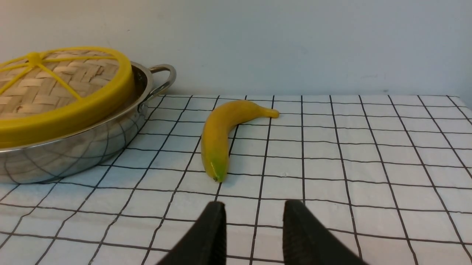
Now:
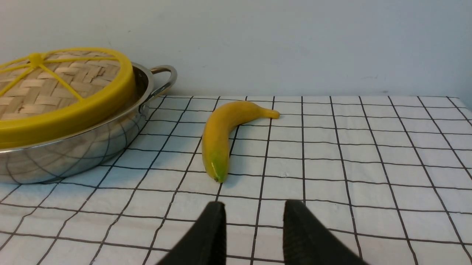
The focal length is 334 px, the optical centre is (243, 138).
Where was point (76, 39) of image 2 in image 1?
[75, 38]
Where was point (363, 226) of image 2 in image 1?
[363, 225]
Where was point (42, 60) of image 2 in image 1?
[41, 59]
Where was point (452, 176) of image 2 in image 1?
[452, 175]
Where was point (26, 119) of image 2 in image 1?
[24, 118]
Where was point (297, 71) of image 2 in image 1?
[296, 71]
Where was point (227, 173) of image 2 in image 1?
[226, 172]
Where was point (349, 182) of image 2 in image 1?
[348, 181]
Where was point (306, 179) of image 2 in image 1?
[305, 179]
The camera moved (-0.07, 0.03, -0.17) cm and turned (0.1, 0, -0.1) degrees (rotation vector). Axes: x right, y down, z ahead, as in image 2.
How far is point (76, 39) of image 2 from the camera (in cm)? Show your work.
Match in image 1: (75, 38)
Lens distortion: small
Corrected for the turn = (75, 38) rotated by (-0.1, 0, 0.1) degrees = (75, 38)
Shift in x = 75 - 76 = -1 px, too small to triangulate
Depth by eye ≈ 57.4 cm
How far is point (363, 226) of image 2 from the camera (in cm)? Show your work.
Match in image 1: (363, 225)
Lens distortion: small
Corrected for the turn = (363, 225) rotated by (-0.1, 0, 0.1) degrees = (363, 226)
Shift in x = 363 - 363 = 0 px, too small to triangulate
Depth by eye ≈ 33.6 cm
